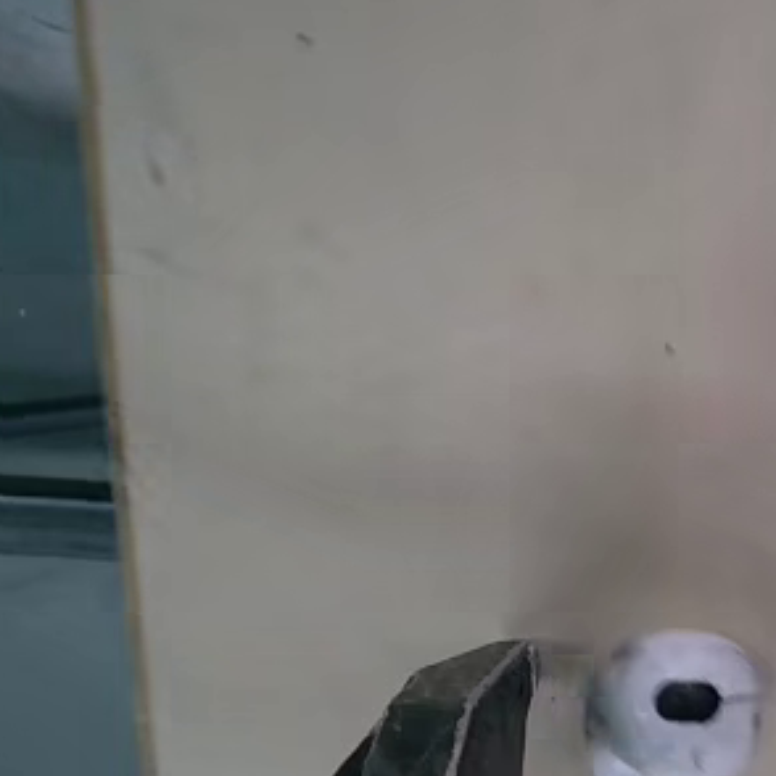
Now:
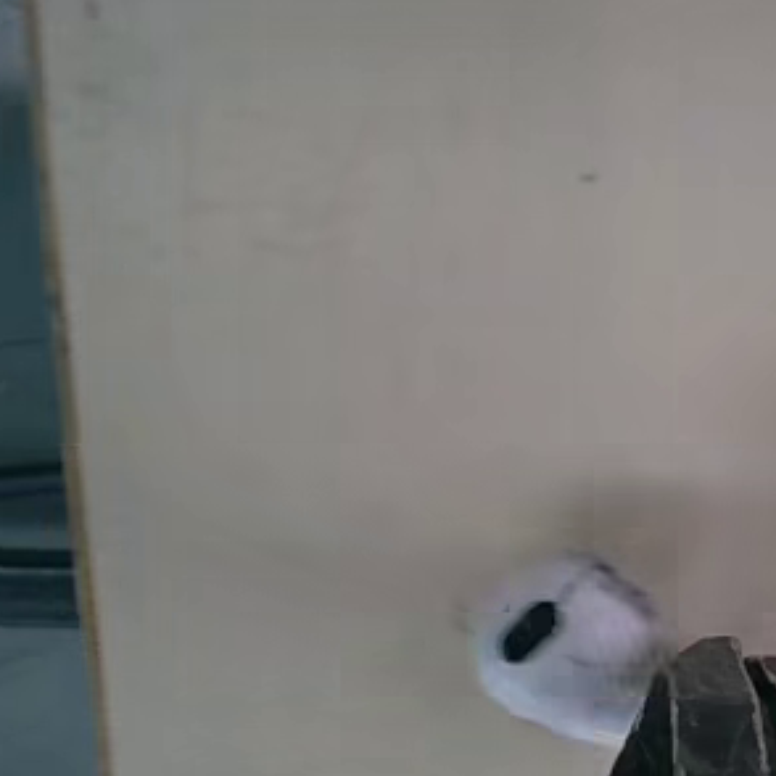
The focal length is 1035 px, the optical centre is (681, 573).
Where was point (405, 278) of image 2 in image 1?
[471, 475]
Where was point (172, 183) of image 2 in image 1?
[238, 378]
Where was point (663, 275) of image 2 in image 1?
[734, 485]
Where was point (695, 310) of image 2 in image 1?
[764, 519]
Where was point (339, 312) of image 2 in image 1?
[402, 505]
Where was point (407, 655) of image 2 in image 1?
out of view
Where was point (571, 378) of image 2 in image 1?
[634, 578]
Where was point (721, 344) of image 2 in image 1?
out of view
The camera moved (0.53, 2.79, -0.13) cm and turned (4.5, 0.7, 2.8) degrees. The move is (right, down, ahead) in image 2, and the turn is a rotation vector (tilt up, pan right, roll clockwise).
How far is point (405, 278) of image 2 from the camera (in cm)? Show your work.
In image 1: (471, 475)
Lens distortion: small
Corrected for the turn = (471, 475) rotated by (-4.5, -0.7, -2.8) degrees = (456, 567)
Shift in y = 567 - 278 = 289 px
Pixels from centre = 567 - 573 = -6 px
Depth = (focal length * move down - pixels from centre * move ahead) / shift = (1035 * 2.79 - (-6) * (-0.13)) / 289 = (2887.65 - 0.78) / 289 = 2886.87 / 289 = 10.0 cm
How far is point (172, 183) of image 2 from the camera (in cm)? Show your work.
In image 1: (238, 378)
Lens distortion: small
Corrected for the turn = (238, 378) rotated by (-4.5, -0.7, -2.8) degrees = (221, 482)
Shift in y = 482 - 183 = 299 px
Pixels from centre = 482 - 573 = -91 px
Depth = (focal length * move down - pixels from centre * move ahead) / shift = (1035 * 2.79 - (-91) * (-0.13)) / 299 = (2887.65 - 11.83) / 299 = 2875.82 / 299 = 9.6 cm
